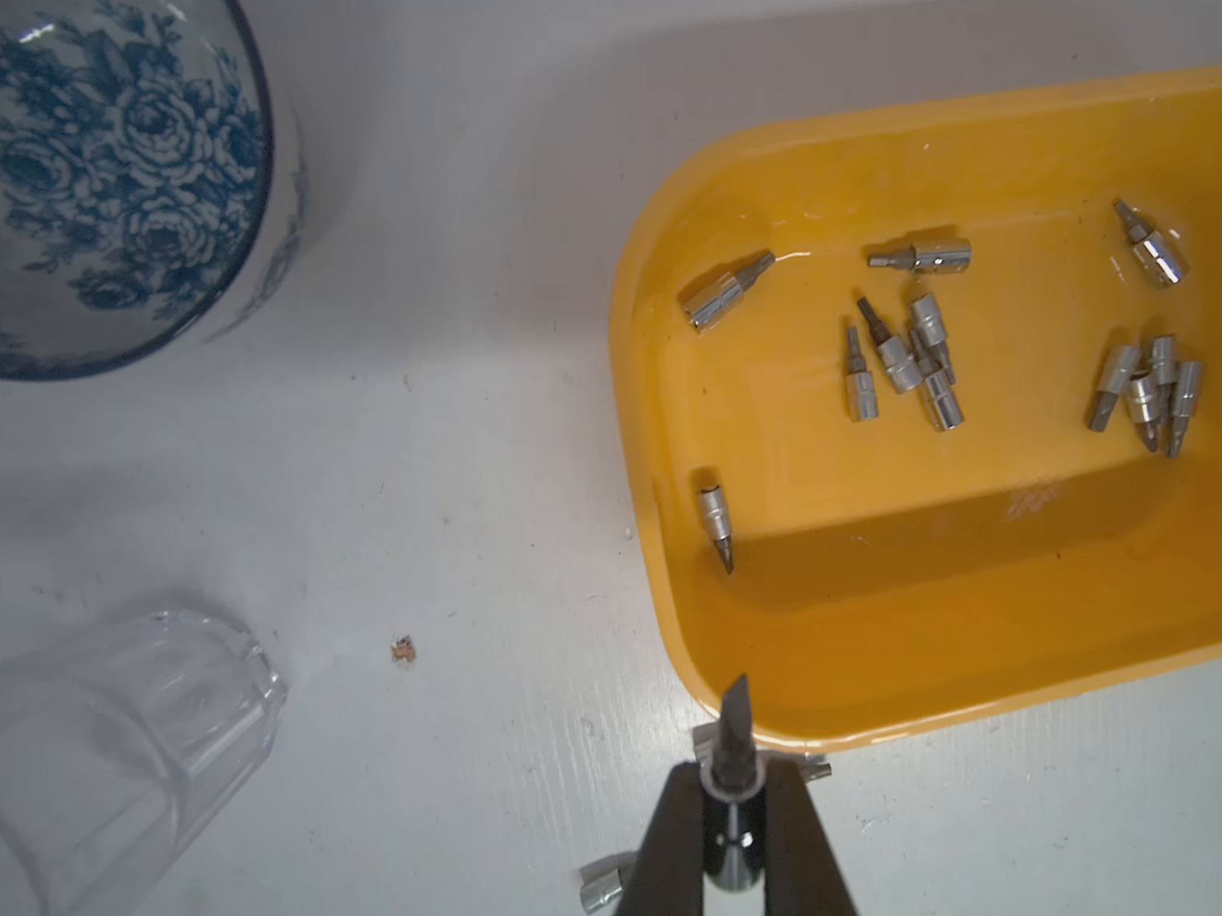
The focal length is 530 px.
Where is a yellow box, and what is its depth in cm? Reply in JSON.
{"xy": [1004, 563], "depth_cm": 22.3}
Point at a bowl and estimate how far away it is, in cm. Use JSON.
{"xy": [104, 176], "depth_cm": 15.9}
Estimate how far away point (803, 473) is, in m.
0.216
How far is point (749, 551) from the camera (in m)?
0.216
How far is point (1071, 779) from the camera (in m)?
0.255
